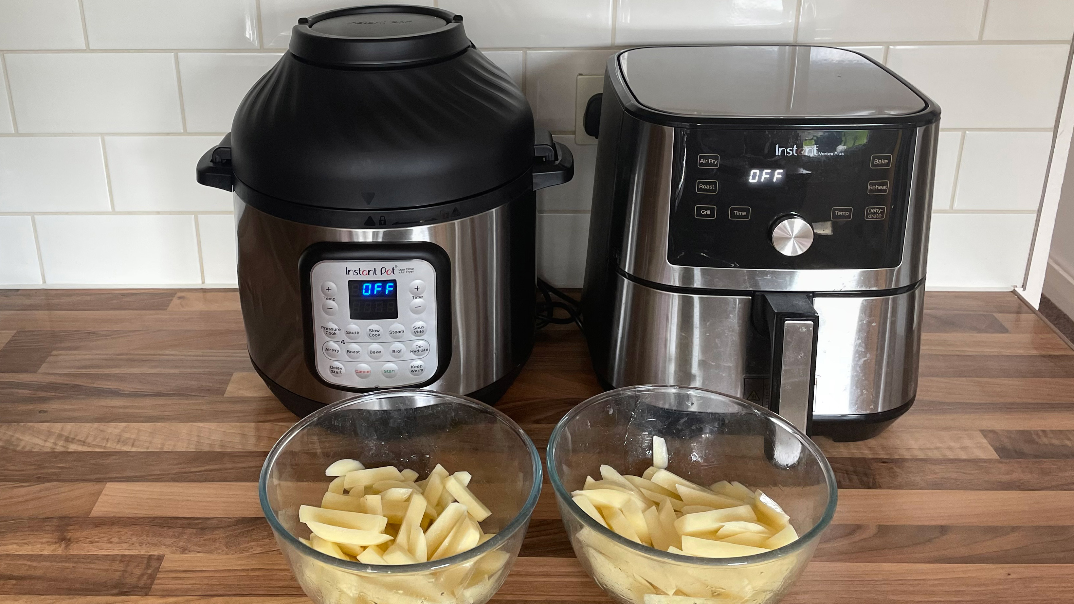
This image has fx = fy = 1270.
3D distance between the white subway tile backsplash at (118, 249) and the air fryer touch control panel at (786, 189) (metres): 0.88
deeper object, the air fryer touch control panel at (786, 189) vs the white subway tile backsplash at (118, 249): white subway tile backsplash
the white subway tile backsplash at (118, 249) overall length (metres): 0.20
